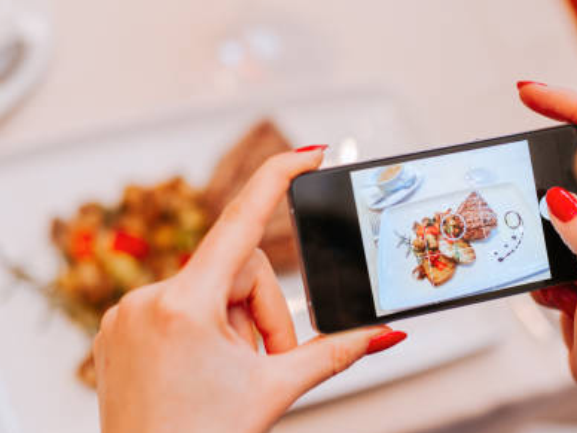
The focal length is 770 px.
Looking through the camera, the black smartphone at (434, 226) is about 353 mm away.
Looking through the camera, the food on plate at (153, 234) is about 492 mm away.
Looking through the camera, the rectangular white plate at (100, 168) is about 513 mm away.
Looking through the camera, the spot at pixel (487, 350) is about 481 mm away.
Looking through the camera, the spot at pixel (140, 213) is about 498 mm away.
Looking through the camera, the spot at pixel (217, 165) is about 509 mm away.
